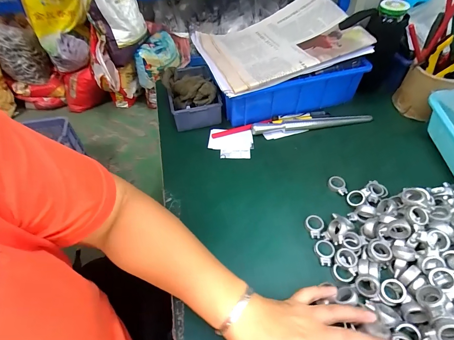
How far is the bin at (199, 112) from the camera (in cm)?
54.5
